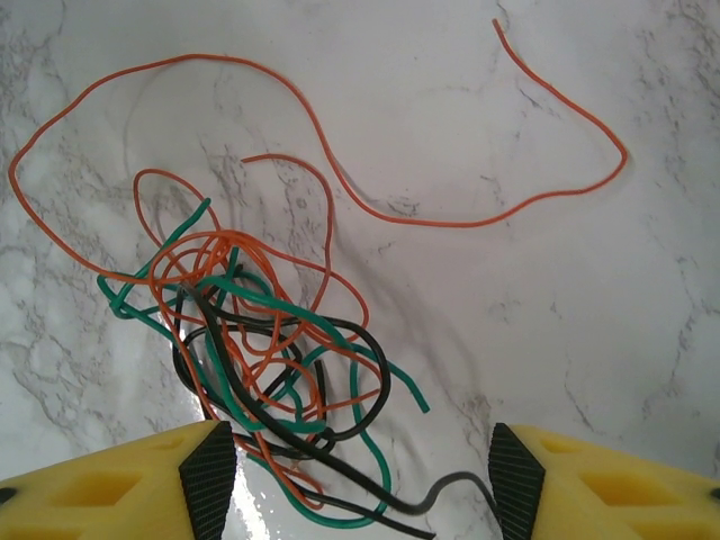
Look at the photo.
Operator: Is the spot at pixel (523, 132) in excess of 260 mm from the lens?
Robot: No
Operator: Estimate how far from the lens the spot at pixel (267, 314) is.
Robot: 185 mm
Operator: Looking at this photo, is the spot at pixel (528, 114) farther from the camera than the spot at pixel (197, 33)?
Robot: No
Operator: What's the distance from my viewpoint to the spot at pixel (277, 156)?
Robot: 199 mm
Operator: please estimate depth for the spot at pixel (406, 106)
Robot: 195 mm
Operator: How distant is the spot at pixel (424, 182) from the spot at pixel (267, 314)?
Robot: 86 mm
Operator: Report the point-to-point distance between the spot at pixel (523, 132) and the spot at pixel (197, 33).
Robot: 162 mm
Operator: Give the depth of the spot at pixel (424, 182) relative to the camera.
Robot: 188 mm
